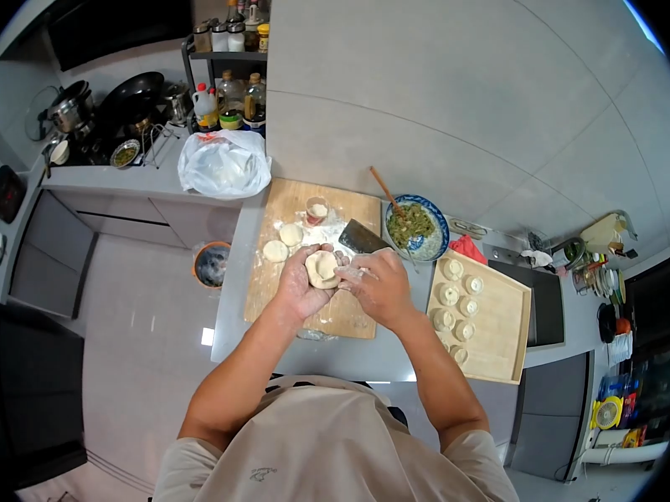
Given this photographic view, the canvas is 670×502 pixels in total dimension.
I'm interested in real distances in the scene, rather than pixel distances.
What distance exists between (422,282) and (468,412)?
0.491 meters

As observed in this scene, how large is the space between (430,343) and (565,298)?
1258 mm

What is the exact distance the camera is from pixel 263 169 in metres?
0.702

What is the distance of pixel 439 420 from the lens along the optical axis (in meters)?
0.344

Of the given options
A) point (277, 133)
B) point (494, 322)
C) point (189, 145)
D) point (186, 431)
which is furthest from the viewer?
point (494, 322)

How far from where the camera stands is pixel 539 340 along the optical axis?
41.19 inches

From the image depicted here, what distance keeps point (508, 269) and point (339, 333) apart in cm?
128.2

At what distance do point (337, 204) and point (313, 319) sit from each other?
0.368 metres

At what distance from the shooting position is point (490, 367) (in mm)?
731

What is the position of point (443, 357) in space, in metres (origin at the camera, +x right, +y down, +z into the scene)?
(0.182, 0.177, 0.374)

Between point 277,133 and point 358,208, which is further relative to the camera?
point 358,208

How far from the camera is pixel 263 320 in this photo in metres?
0.373

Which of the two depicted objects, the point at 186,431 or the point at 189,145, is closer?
the point at 186,431

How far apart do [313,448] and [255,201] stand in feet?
2.274

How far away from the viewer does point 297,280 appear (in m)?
0.389

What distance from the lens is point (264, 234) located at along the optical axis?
0.721 m

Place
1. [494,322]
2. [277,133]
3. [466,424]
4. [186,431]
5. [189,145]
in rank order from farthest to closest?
[494,322], [189,145], [277,133], [466,424], [186,431]

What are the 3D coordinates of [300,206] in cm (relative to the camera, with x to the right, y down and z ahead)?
(-10.5, -13.8, 78.6)

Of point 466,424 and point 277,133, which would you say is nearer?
point 466,424

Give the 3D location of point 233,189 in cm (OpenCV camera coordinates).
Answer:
(-28.1, -17.3, 66.5)

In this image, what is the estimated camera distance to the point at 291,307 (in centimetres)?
38.2

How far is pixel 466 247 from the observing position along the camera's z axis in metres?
0.868

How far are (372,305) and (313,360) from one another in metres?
0.378
